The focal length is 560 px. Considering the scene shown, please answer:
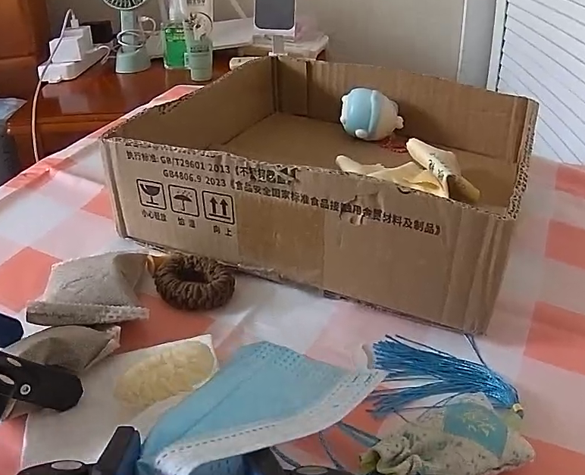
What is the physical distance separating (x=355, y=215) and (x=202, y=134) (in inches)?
7.84

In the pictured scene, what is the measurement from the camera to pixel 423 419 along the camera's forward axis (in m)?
0.234

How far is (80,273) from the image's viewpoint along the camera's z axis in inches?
12.46

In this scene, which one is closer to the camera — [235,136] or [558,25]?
[235,136]

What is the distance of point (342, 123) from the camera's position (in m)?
0.486

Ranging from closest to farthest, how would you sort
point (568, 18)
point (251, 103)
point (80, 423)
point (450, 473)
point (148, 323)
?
point (450, 473)
point (80, 423)
point (148, 323)
point (251, 103)
point (568, 18)

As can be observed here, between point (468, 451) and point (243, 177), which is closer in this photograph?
point (468, 451)

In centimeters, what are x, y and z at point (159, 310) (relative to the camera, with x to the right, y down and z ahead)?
(-7.7, 4.2, 32.0)

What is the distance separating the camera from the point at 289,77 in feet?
1.746

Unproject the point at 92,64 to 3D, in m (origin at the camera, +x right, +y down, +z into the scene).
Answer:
(-0.343, -0.318, 0.933)

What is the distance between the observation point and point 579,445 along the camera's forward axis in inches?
9.43

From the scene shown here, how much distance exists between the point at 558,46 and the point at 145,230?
2.279 ft

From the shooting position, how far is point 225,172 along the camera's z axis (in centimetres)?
31.4

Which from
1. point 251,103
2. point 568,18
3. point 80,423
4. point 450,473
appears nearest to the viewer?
point 450,473

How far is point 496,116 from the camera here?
1.545 ft

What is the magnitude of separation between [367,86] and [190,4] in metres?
0.415

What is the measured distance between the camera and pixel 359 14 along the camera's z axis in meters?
1.058

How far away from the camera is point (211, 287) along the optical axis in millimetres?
317

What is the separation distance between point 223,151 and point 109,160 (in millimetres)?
141

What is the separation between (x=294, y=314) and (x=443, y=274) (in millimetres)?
88

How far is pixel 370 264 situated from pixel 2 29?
33.86 inches

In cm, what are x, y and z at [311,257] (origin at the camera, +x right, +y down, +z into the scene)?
(1.1, 1.1, 31.9)

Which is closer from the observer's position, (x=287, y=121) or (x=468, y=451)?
(x=468, y=451)
